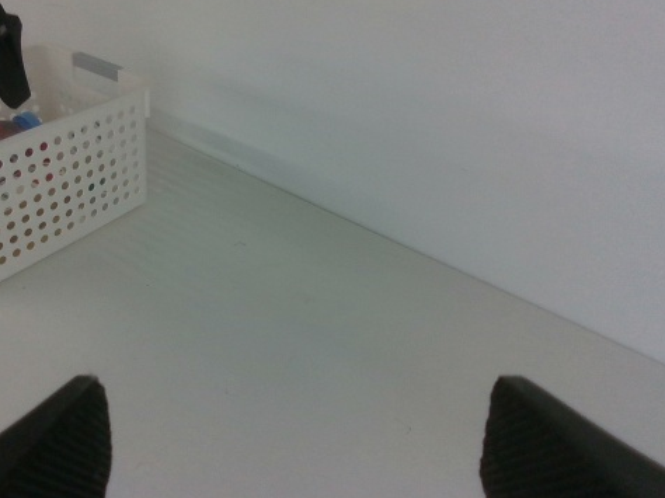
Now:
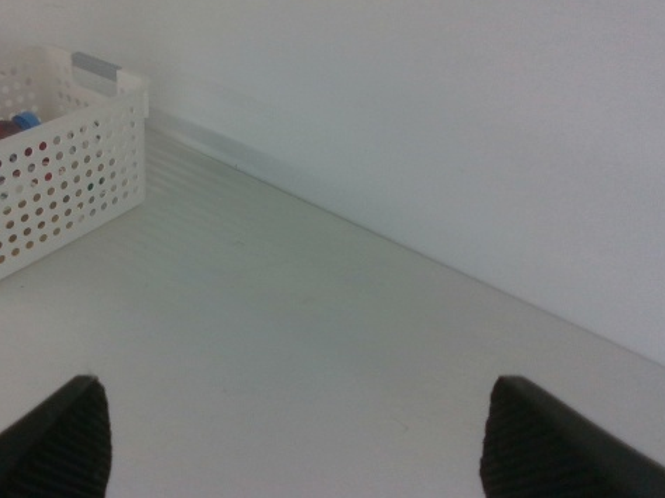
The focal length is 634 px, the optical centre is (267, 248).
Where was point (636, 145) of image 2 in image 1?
[638, 145]
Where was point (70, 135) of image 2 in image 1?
[71, 135]
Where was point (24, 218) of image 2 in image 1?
[25, 218]
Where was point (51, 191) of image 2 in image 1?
[52, 191]
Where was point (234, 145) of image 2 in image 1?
[236, 145]
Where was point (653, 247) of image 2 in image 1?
[655, 247]
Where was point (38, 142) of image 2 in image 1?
[39, 142]
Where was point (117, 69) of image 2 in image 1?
[118, 69]
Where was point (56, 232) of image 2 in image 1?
[57, 232]
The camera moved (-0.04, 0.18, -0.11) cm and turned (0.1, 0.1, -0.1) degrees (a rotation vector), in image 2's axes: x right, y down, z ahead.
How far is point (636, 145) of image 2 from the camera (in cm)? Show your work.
In image 1: (638, 145)
Lens distortion: small
Corrected for the turn = (638, 145) rotated by (-0.1, -0.1, 0.1) degrees = (637, 147)
Disparity in y = 147 - 145 = 2 px, too small to triangulate
Depth ≈ 49.1 cm
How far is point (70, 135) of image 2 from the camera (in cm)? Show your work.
In image 1: (71, 135)
Lens distortion: small
Corrected for the turn = (71, 135) rotated by (-0.1, -0.1, 0.1) degrees = (70, 136)
Disparity in y = 136 - 135 = 1 px, too small to triangulate
Depth ≈ 60.1 cm
